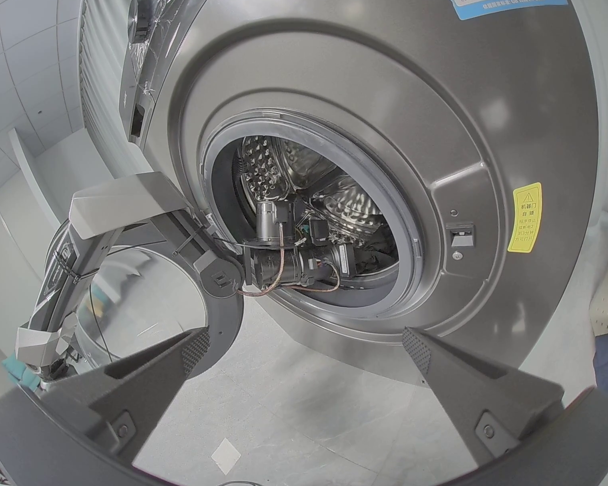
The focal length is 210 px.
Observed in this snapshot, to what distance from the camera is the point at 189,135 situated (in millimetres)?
236

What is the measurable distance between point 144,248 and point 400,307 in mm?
420

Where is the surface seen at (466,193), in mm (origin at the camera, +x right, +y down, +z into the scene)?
(108, -31, 114)

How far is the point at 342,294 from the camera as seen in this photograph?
357 mm

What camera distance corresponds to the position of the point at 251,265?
26.8 cm

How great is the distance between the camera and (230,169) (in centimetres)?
29.6

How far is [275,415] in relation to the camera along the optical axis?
1.666 ft

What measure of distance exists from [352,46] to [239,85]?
0.350 ft

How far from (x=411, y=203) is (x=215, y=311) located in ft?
1.37

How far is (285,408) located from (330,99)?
706mm

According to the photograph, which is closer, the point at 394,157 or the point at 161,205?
the point at 394,157

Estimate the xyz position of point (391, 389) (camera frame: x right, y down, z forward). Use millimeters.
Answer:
(215, 367, 440)

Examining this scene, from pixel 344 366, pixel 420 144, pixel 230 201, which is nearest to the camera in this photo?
pixel 420 144

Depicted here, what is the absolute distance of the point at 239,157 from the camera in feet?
0.98

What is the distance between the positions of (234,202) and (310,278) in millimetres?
188

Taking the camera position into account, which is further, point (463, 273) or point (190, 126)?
point (190, 126)

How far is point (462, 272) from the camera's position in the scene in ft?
0.51

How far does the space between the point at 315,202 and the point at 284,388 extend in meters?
0.58

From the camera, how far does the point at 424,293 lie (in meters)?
0.20

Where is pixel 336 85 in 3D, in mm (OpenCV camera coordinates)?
(22, -103, 113)

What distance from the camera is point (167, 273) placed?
346mm

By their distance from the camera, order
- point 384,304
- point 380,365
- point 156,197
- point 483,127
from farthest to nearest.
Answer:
point 380,365 → point 384,304 → point 156,197 → point 483,127

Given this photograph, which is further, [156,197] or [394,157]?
[156,197]
